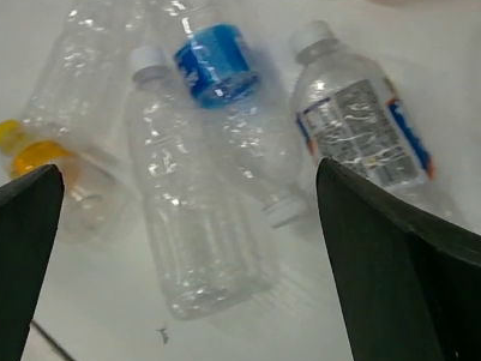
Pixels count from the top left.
Work out how far left or right the labelled bottle at column 76, row 101 is from the claw.
Answer: Left: 11.9 centimetres
How far must the end effector move forward until its tips are level with the labelled bottle at column 76, row 101?
Answer: 22.3 centimetres
